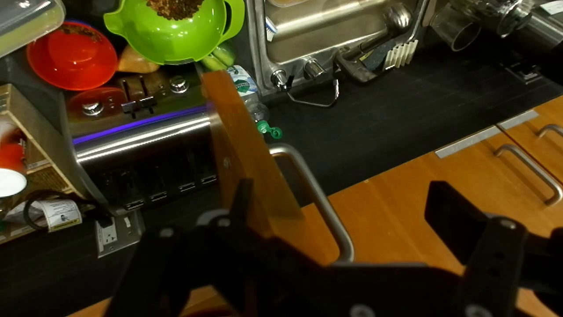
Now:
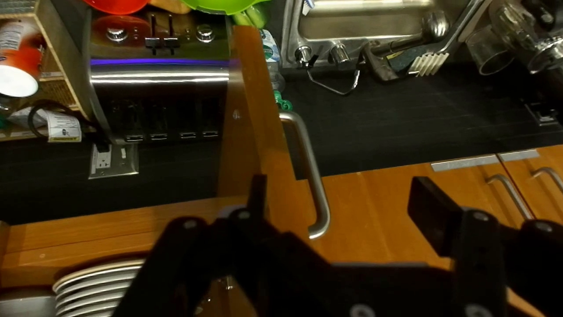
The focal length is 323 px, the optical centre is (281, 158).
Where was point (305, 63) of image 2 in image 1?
[283, 86]
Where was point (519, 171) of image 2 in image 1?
[524, 135]
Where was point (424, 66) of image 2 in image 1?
[397, 58]
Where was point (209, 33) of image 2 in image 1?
[183, 83]
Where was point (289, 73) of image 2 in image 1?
[270, 100]
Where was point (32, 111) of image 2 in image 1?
[26, 205]
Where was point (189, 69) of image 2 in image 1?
[172, 123]
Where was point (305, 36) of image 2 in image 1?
[276, 60]
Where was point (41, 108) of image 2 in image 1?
[34, 200]
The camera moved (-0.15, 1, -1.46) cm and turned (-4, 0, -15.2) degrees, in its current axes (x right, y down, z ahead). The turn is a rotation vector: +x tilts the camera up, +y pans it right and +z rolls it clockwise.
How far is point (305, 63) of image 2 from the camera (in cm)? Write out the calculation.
Same point in image 1: (283, 86)
Lens distortion: small
Without the rotation = (283, 86) rotated by (4, 0, 15.2) degrees = (305, 65)
Parallax in y = 65 − 63 = 2 px, too small to triangulate
Depth by eye ≈ 92.4 cm
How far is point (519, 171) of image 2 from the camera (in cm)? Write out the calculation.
Same point in image 1: (524, 135)
Lens distortion: small
Without the rotation = (524, 135) rotated by (4, 0, 15.2) degrees = (525, 177)
Parallax in x = 525 − 519 = 6 px, too small to triangulate
Depth by eye ≈ 56.5 cm
